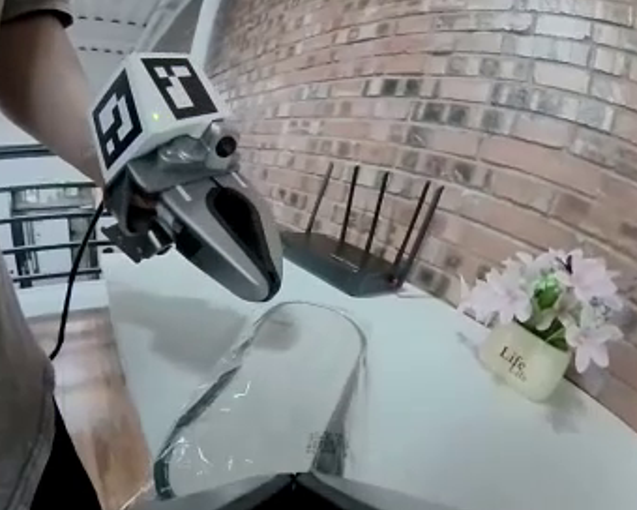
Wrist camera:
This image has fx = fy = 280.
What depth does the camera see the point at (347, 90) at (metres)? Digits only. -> 0.825
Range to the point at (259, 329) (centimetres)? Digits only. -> 31.3
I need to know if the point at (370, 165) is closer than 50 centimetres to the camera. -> Nope.
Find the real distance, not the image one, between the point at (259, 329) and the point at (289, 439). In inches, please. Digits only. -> 6.1
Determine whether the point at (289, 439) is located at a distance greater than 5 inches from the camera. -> Yep.
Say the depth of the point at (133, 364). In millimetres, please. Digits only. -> 203
